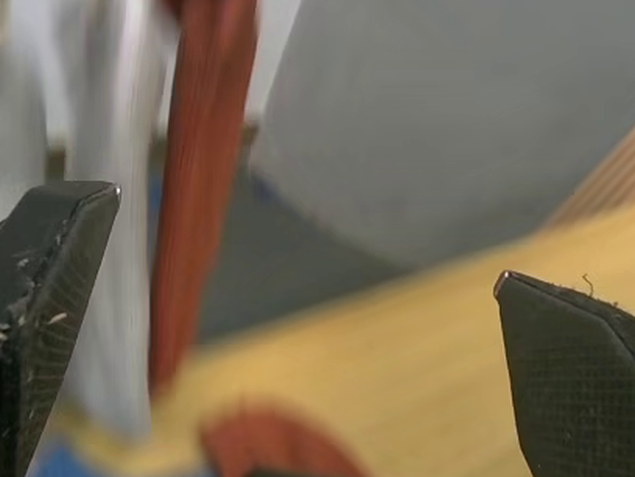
(1) Tell me the distance between the spot at column 526, row 290 and the spot at column 631, row 362. Measure in millimeters. No need to be exact.
Solution: About 25 millimetres apart.
(2) I'd like the distance from the camera to the spot at column 631, row 362. Measure in millimeters. No need to be exact.
Solution: Somewhere near 77 millimetres.
(3) Answer this for the image: the spot at column 526, row 290 closer to the camera than the spot at column 631, row 443?
Solution: no
(4) the depth at the spot at column 564, row 362 (millimeters)? No need to be exact.
Solution: The spot at column 564, row 362 sits about 88 millimetres away.
(5) I want the one farther from the camera, the spot at column 520, row 323 or the spot at column 61, row 211.
Solution: Probably the spot at column 520, row 323.
(6) What's the depth of the spot at column 567, row 466 in this frame (millimeters)? No need to be exact.
Solution: It's roughly 85 millimetres from the lens.
